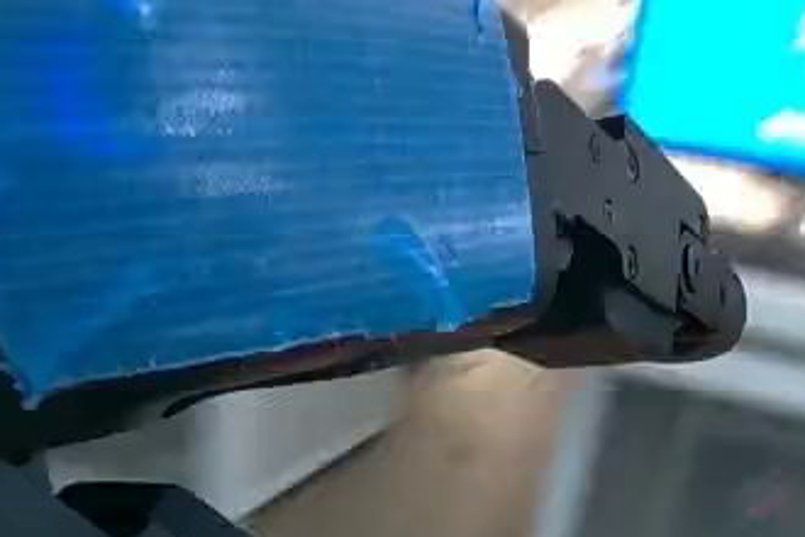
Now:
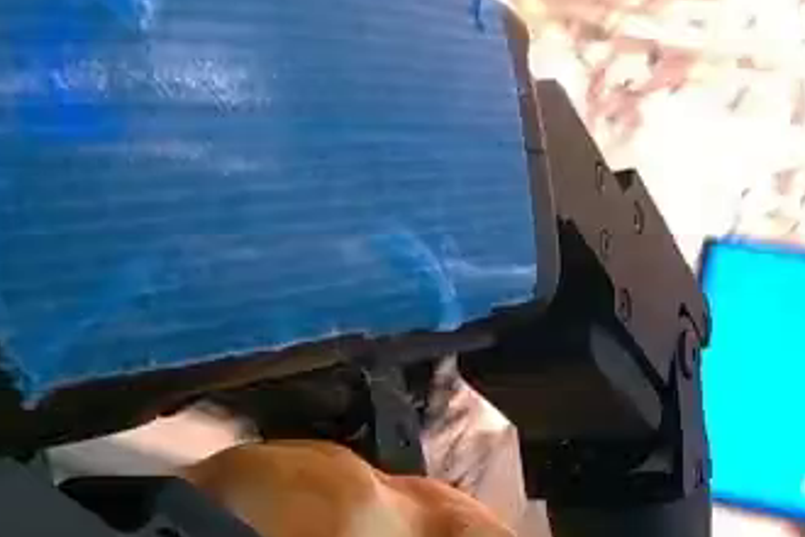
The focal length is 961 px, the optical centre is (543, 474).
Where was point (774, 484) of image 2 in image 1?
[730, 130]
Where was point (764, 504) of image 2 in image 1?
[724, 151]
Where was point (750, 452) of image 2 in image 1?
[704, 99]
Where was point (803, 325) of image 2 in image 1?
out of view
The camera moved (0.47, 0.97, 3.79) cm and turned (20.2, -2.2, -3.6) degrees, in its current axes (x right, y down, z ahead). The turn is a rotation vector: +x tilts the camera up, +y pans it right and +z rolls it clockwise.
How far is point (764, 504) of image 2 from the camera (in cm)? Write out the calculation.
Match in image 1: (724, 151)
Lens distortion: small
With the camera's turn undone = (724, 151) rotated by (-20.2, 2.2, 3.6) degrees = (761, 512)
Parallax in y = 512 - 504 = 8 px, too small to triangulate
Depth by eye ≈ 118.6 cm
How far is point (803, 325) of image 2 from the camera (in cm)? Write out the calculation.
Match in image 1: out of view, so can't triangulate
Depth by eye ≈ 116.2 cm
